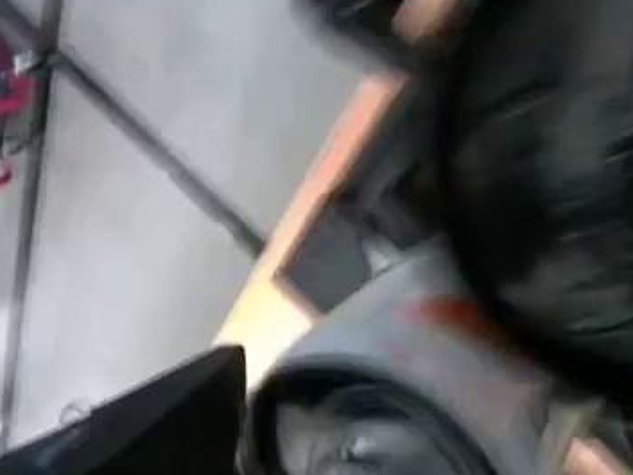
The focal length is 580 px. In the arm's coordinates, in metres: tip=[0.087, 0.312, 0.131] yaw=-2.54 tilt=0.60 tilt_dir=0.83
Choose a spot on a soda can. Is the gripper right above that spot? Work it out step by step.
Soda can: at (381, 470)
Spot straight below the gripper: (420, 379)
Gap right in the picture: about 0.005 m (measured in the arm's xy plane; from this camera angle, the point appears left of the landing spot)
Gap up in the picture: about -0.002 m
Picture right, in the arm's axes = (cos(yaw), sin(yaw)) = (cos(-2.54), sin(-2.54)) = (-0.824, -0.566)
Picture up, in the arm's axes = (-sin(yaw), cos(yaw)) = (0.566, -0.824)
Move = gap right * picture right + gap up * picture up = 0.005 * (-0.824, -0.566) + (-0.002) * (0.566, -0.824) = (-0.005, -0.001) m
New position = tip + move = (0.087, 0.312) + (-0.005, -0.001) = (0.082, 0.311) m
Length of the move = sqrt((-0.005)^2 + (-0.001)^2) = 0.005 m
Lined up (within 0.02 m)? 0.005 < 0.02, so yes
